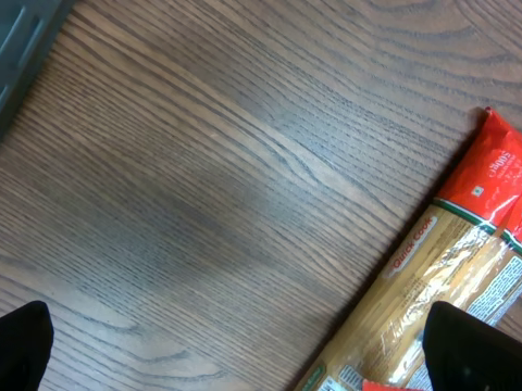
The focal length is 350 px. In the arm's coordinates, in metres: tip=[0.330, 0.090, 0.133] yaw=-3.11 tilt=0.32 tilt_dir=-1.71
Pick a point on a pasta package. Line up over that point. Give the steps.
Pasta package: pixel (496, 223)
Where the gripper would land: (219, 218)
Offset right in the image ≈ 0.164 m
Offset up in the image ≈ 0.005 m
Image right, in the arm's axes = (cos(yaw), sin(yaw)) = (cos(-3.11), sin(-3.11)) = (-1.000, -0.032)
Image up, in the arm's axes = (-sin(yaw), cos(yaw)) = (0.032, -1.000)
Move = offset right × image right + offset up × image up = 0.164 × (-1.000, -0.032) + 0.005 × (0.032, -1.000) = (-0.164, -0.010) m
Goal = tip + move = (0.330, 0.090) + (-0.164, -0.010) = (0.166, 0.080) m
Distance to move = √((-0.164)² + (-0.010)²) = 0.164 m
Lined up before moving (within 0.02 m)? 0.164 ≥ 0.02, so no
